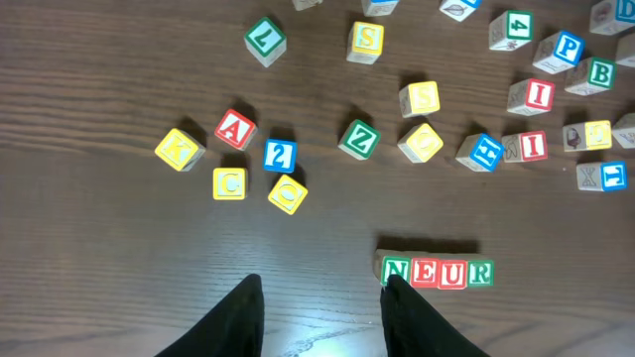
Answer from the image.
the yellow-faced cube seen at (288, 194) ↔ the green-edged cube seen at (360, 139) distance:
9.0 centimeters
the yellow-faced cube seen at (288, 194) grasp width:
3.0 centimeters
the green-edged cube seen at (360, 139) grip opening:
3.3 centimeters
